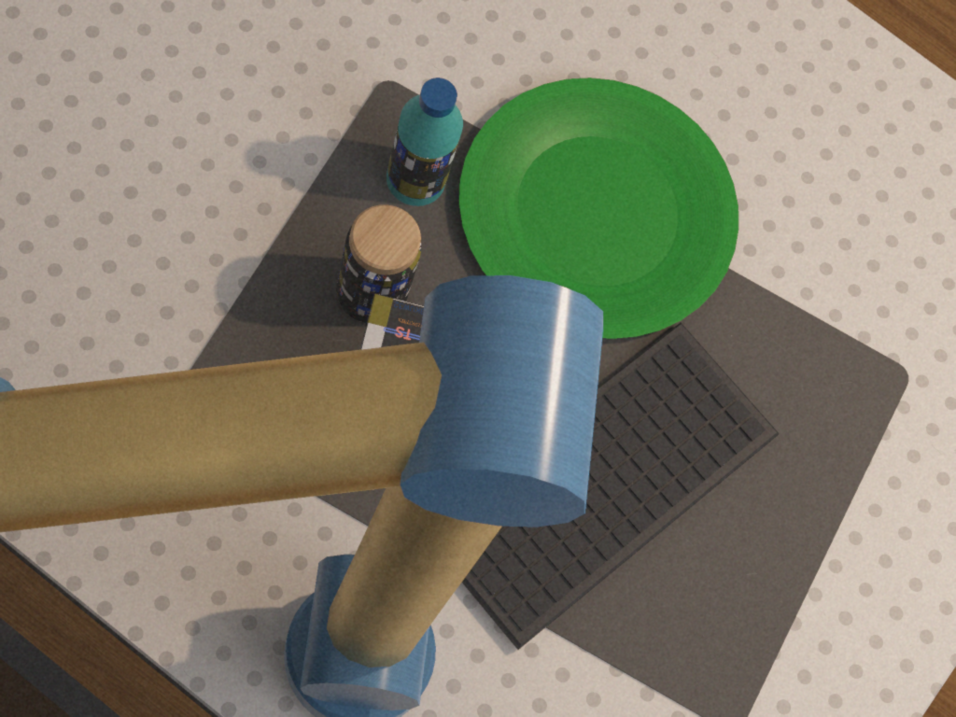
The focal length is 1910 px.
What distance separates the bottle near (425,144) from the camera, in m? No need to be exact. Leave out the unit.
1.6
Distance, the plate near (602,201) to the jar near (378,259), in m? No need to be exact. Leave out the unit.
0.3
Estimate the distance between the camera and the plate near (602,201). Use m. No need to be exact. Leave out the unit.
1.7
